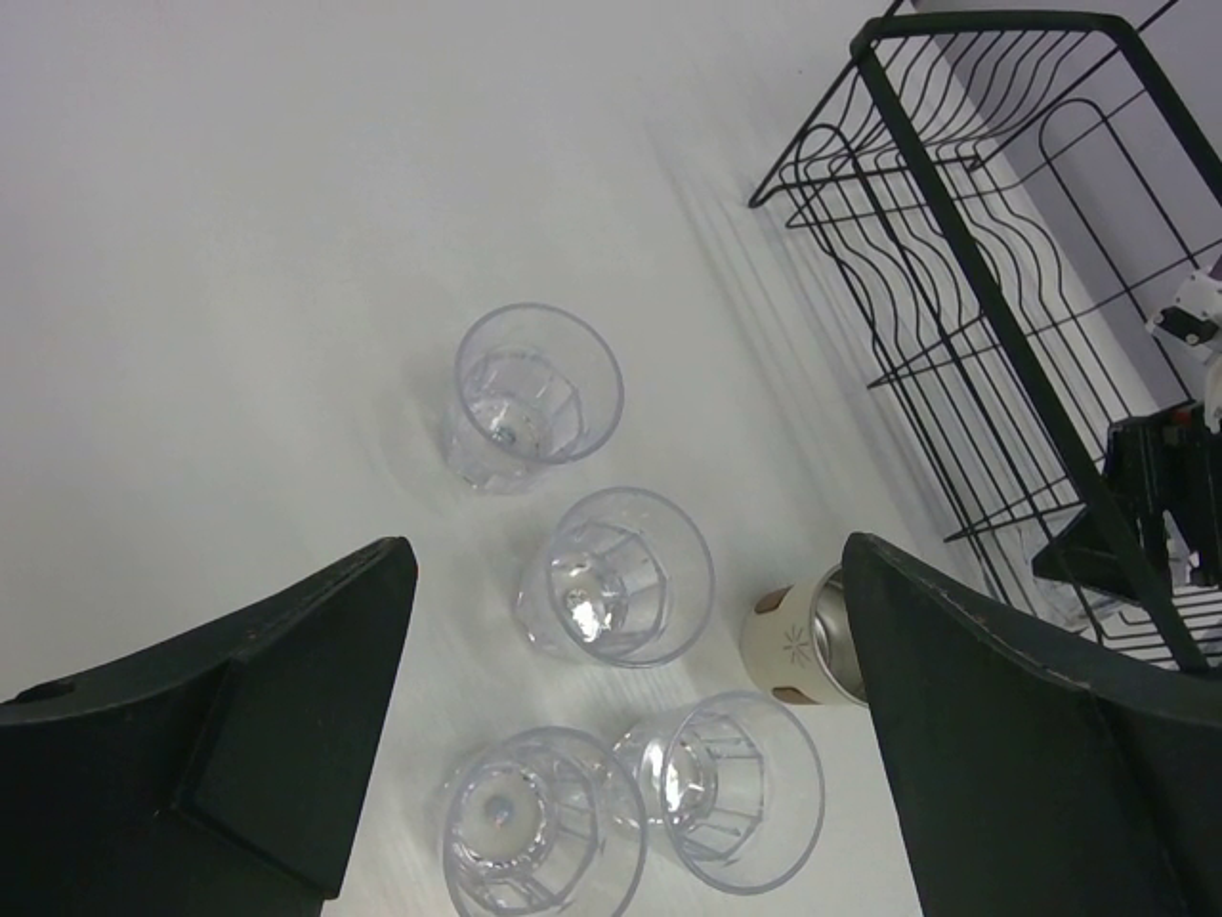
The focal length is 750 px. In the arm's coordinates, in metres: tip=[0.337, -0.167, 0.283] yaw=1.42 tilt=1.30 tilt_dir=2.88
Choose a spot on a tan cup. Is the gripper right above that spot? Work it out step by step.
Tan cup: at (799, 654)
Where the gripper would land: (441, 693)
Offset right in the image ≈ 0.174 m
Offset up in the image ≈ 0.021 m
Image right, in the arm's axes = (cos(yaw), sin(yaw)) = (cos(1.42), sin(1.42)) = (0.150, 0.989)
Image up, in the arm's axes = (-sin(yaw), cos(yaw)) = (-0.989, 0.150)
Move = offset right * image right + offset up * image up = 0.174 * (0.150, 0.989) + 0.021 * (-0.989, 0.150) = (0.005, 0.175) m
New position = tip + move = (0.337, -0.167) + (0.005, 0.175) = (0.342, 0.008) m
Length of the move = sqrt(0.005^2 + 0.175^2) = 0.175 m
Lined up (within 0.02 m)? 0.175 >= 0.02, so no
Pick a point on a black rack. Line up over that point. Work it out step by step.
Black rack: at (923, 172)
Where the gripper would land: (441, 693)
Offset right in the image ≈ 0.221 m
Offset up in the image ≈ 0.276 m
Image right, in the arm's axes = (cos(yaw), sin(yaw)) = (cos(1.42), sin(1.42)) = (0.150, 0.989)
Image up, in the arm's axes = (-sin(yaw), cos(yaw)) = (-0.989, 0.150)
Move = offset right * image right + offset up * image up = 0.221 * (0.150, 0.989) + 0.276 * (-0.989, 0.150) = (-0.240, 0.260) m
New position = tip + move = (0.337, -0.167) + (-0.240, 0.260) = (0.097, 0.093) m
Length of the move = sqrt((-0.240)^2 + 0.260^2) = 0.354 m
Lined up to begin with (within 0.02 m)? 0.354 >= 0.02, so no
